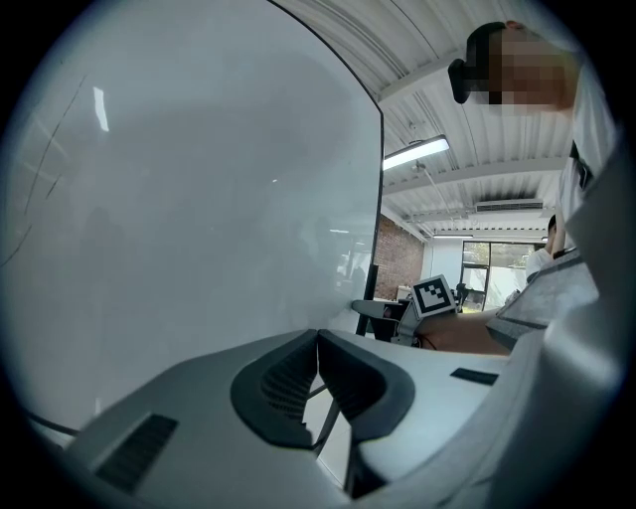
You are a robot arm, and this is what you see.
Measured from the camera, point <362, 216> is 34 cm away.
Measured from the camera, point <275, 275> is 20 cm away.
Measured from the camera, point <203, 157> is 12 cm away.
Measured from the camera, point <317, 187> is 24 cm away.
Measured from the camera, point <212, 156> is 13 cm away.
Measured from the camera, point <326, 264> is 27 cm away.
